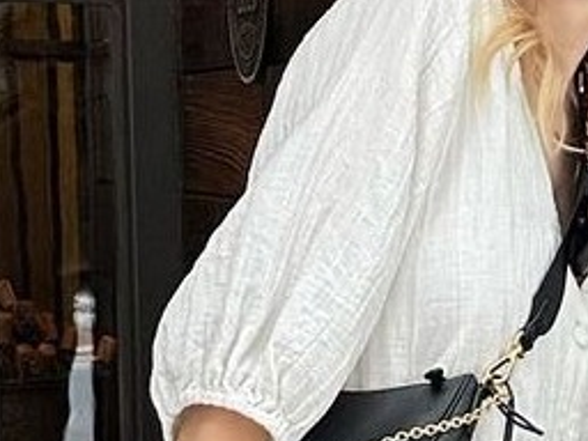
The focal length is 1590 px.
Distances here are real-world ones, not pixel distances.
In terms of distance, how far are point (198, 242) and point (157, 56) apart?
1.02ft

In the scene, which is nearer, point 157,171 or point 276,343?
point 276,343

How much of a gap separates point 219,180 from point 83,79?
0.33 metres

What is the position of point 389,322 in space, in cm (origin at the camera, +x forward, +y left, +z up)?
(141, -8, -9)

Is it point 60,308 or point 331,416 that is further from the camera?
point 60,308

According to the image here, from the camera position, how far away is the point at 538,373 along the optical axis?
1.47 metres

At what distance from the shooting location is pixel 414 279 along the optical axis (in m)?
1.41

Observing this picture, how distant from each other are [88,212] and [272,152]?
1264mm

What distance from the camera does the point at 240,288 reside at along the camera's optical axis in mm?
1340

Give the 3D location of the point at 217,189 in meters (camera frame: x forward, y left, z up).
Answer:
(2.44, 0.11, 0.05)

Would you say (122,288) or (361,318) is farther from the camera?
(122,288)

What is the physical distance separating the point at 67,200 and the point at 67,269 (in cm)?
12

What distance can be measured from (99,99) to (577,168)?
120 centimetres

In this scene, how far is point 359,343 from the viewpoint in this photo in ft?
4.41

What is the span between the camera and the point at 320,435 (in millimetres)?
1395

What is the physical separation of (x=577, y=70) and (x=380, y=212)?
386 mm

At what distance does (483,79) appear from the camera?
1410 mm

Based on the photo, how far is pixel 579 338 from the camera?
1.49 m

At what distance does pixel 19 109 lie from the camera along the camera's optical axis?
2609mm

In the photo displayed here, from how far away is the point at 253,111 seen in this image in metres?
2.30

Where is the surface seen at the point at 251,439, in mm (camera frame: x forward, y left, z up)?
(1333, 34, -180)
